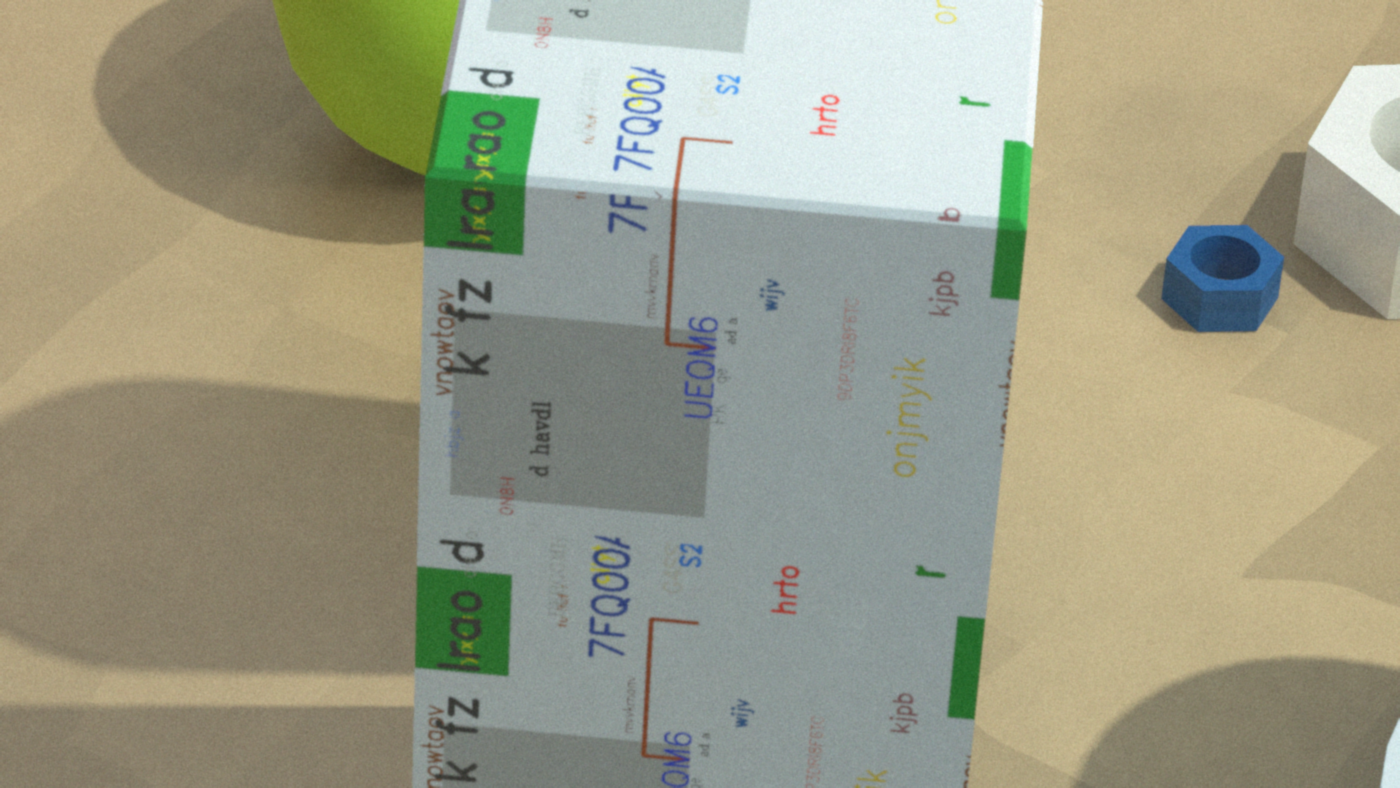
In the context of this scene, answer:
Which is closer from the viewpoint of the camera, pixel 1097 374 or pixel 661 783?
pixel 661 783

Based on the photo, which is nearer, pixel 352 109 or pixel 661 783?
pixel 661 783

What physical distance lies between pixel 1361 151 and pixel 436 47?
145 mm

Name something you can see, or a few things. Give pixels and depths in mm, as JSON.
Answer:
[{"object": "nut", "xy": [1225, 261], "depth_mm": 910}]

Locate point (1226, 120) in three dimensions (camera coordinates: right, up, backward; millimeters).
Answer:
(85, 44, -944)

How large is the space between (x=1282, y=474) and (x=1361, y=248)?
4.7 centimetres

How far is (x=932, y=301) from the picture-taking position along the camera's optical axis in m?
0.578

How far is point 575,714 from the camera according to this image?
2.030ft

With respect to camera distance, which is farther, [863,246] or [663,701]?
[663,701]

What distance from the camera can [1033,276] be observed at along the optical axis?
2.988ft

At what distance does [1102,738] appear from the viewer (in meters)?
0.832

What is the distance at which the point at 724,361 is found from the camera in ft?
1.921

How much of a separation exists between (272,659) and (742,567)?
0.798 feet

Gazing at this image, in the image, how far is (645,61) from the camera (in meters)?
0.588

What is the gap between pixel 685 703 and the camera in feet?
2.022

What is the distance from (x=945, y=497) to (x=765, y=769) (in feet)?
0.144

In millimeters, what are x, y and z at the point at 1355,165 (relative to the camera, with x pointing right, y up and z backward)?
(101, 35, -903)

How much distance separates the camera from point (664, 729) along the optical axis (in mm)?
619
